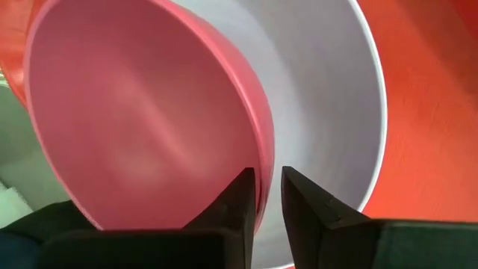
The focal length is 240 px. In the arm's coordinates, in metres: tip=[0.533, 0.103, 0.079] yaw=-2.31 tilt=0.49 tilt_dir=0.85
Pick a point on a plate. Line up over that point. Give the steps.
Plate: pixel (328, 97)
Where the gripper would land: (304, 135)
Offset right in the picture ~ 0.013 m
Offset up in the picture ~ 0.028 m
Picture right, in the arm's axes = (cos(yaw), sin(yaw)) = (cos(-2.31), sin(-2.31)) = (-0.674, -0.739)
Picture up, in the arm's axes = (-sin(yaw), cos(yaw)) = (0.739, -0.674)
Move = offset right * picture right + offset up * picture up = 0.013 * (-0.674, -0.739) + 0.028 * (0.739, -0.674) = (0.012, -0.028) m
Goal = tip + move = (0.533, 0.103) + (0.012, -0.028) = (0.545, 0.075) m
Distance to move = sqrt(0.012**2 + (-0.028)**2) = 0.030 m
Lined up already (within 0.02 m)? 0.030 >= 0.02, so no
